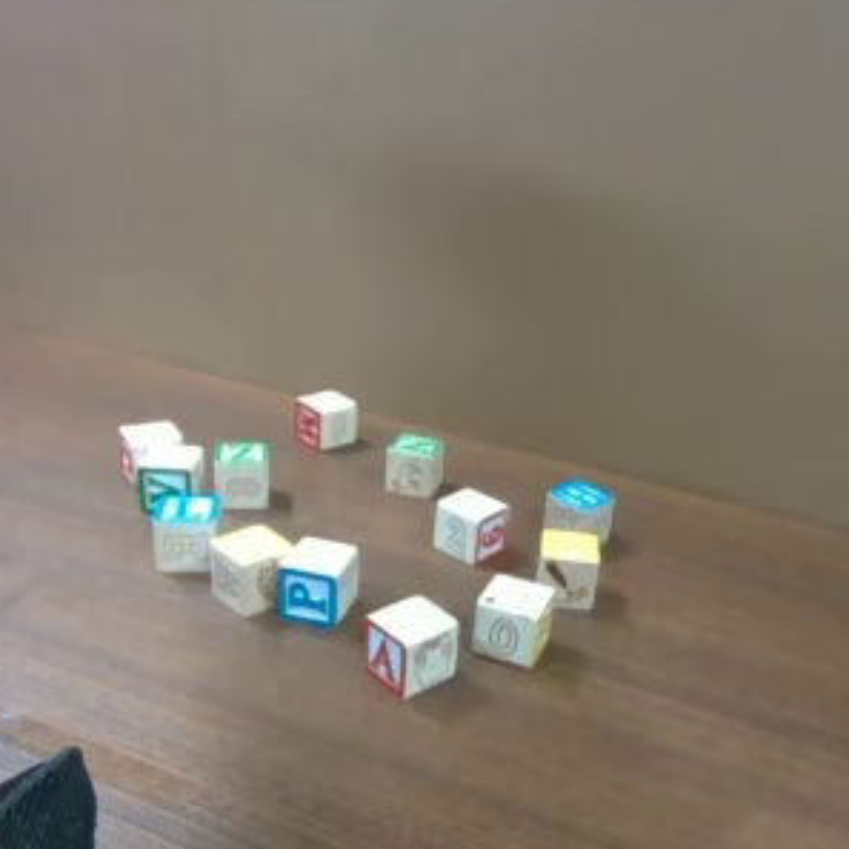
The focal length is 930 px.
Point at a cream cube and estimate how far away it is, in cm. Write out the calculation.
Location: (510, 638)
Opposite edges: (503, 659), (522, 581)
Size in the image = √((522 - 503)² + (659 - 581)²) = 80 px
Real size ≈ 3.7 cm
Depth = focal length × real size / size in the image = 930 × 3.7 / 80 = 43.0 cm
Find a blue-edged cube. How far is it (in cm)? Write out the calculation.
Location: (318, 570)
Opposite edges: (312, 625), (324, 540)
Size in the image = √((324 - 312)² + (625 - 540)²) = 86 px
Real size ≈ 4.1 cm
Depth = focal length × real size / size in the image = 930 × 4.1 / 86 = 44.3 cm
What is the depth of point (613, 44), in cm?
55.8
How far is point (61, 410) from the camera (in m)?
0.642
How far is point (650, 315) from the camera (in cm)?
60.9
